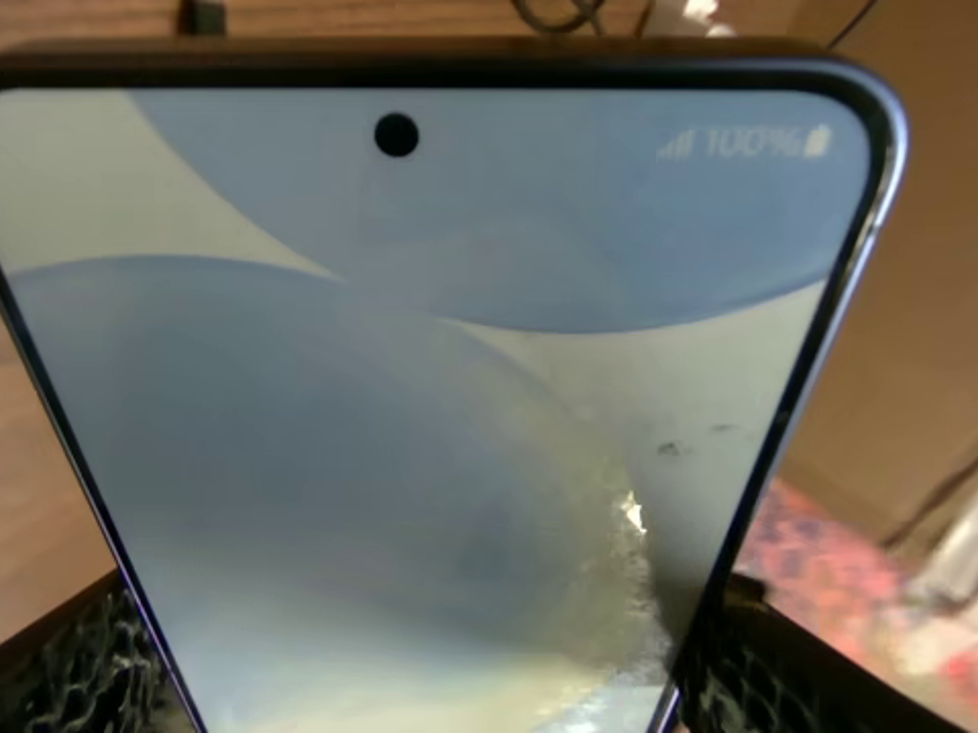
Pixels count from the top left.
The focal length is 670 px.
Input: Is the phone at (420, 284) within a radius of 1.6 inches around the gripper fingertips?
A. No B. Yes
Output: A.
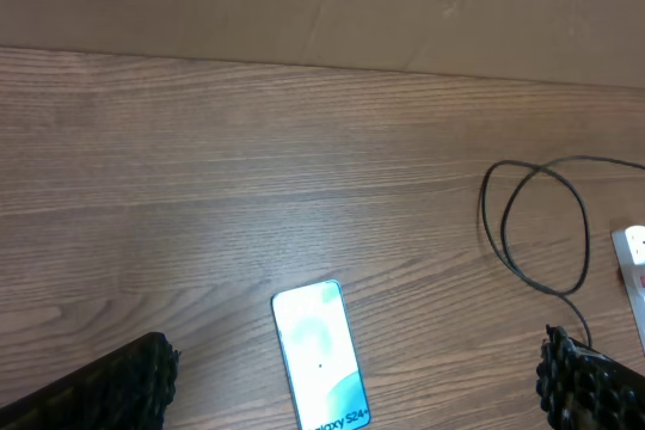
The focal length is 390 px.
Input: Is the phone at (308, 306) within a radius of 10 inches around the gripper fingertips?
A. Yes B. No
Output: B.
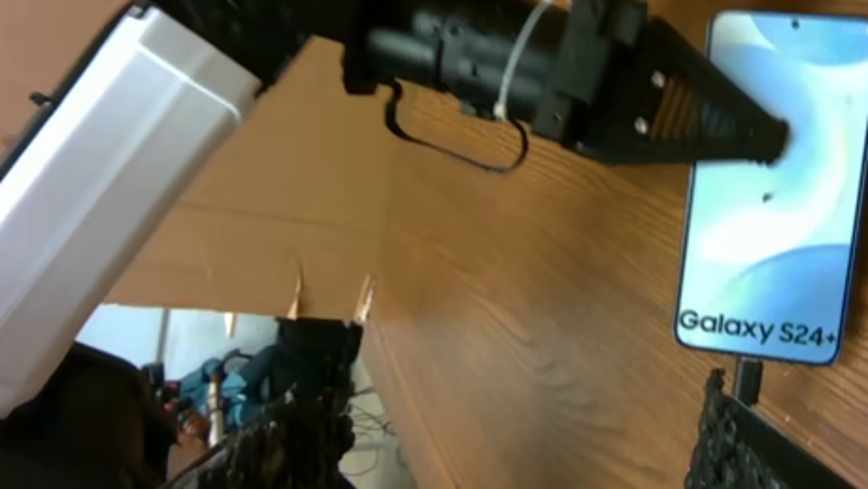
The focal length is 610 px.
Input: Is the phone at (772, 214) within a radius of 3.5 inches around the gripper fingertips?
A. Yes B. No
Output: B.
